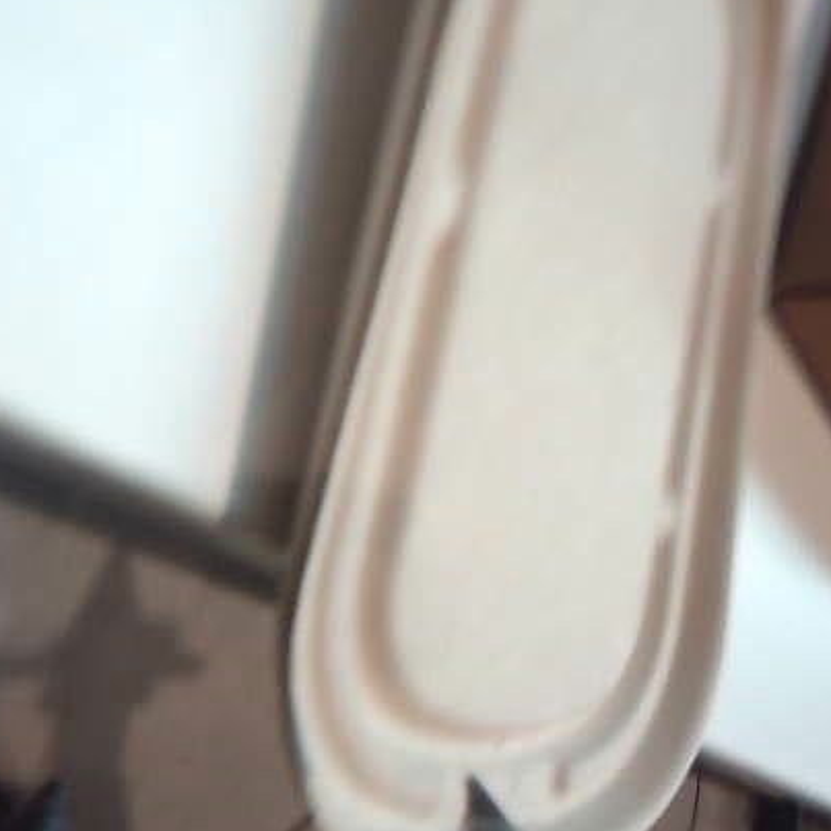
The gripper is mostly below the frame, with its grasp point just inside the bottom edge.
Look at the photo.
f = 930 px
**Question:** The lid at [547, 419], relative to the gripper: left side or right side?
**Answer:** Right.

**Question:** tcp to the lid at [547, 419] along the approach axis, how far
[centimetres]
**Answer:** Roughly 8.3 cm.

